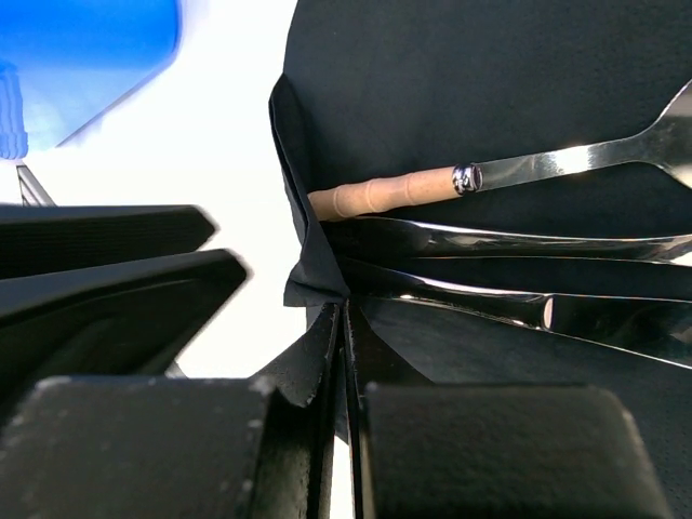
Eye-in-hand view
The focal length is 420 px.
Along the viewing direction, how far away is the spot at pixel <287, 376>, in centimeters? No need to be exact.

Approximately 8 centimeters.

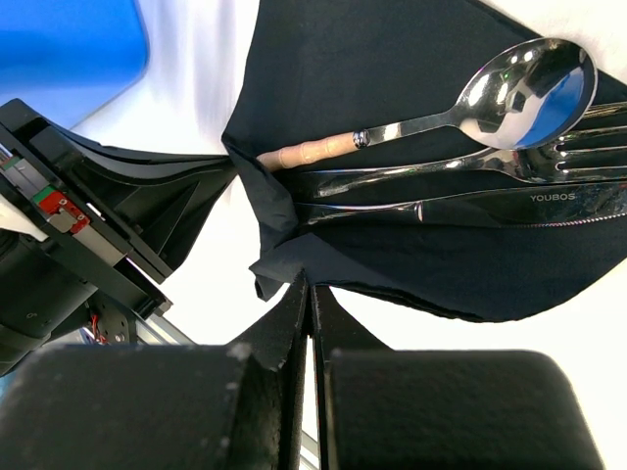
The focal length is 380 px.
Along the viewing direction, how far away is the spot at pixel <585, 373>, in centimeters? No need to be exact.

Approximately 16 centimeters.

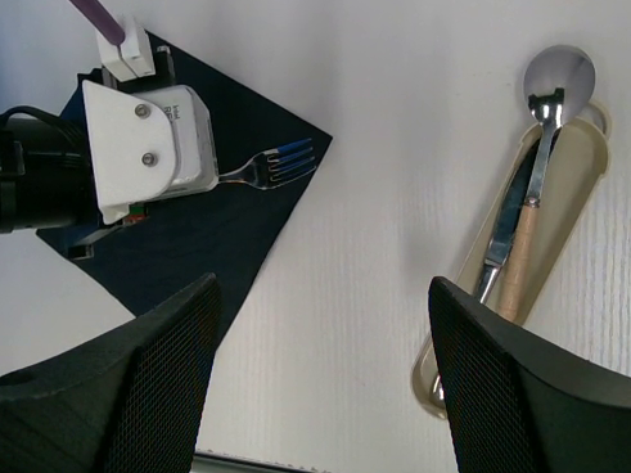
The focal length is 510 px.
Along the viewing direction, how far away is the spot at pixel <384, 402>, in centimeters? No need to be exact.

Approximately 34 centimeters.

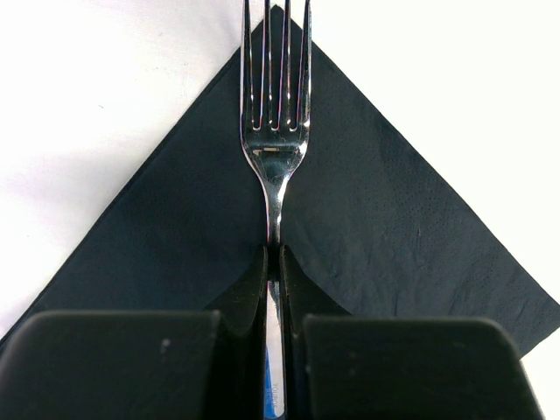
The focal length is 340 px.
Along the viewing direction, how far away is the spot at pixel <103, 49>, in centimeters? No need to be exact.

Approximately 13 centimeters.

